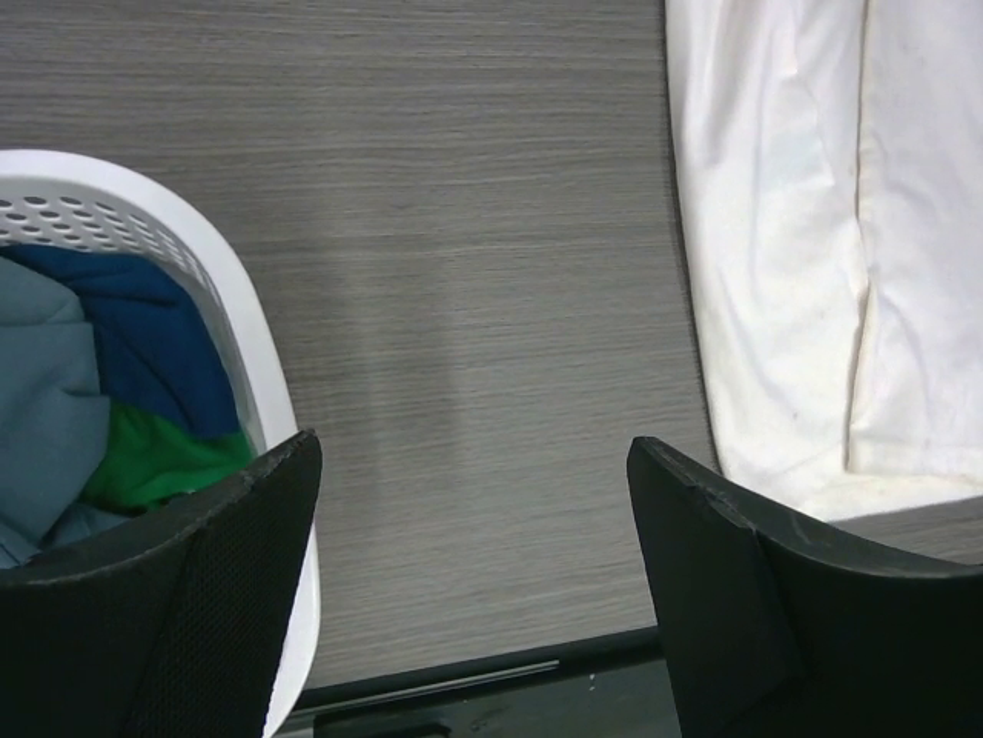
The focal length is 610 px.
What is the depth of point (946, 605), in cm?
4.9
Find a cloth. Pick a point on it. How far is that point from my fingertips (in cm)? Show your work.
Where the fingertips would meet: at (479, 446), depth ≈ 14.9 cm
Cloth: at (155, 349), depth ≈ 26.4 cm
Forward = object depth − fingertip depth = 26.4 − 14.9 = 11.5 cm
Right of the fingertips ≈ -14.5 cm
Down from the fingertips ≈ -2.8 cm
Total distance = √(forward² + right² + down²) = √(11.5² + (-14.5)² + (-2.8)²) = 18.7 cm
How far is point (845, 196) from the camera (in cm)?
37.2
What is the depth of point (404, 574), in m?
0.32
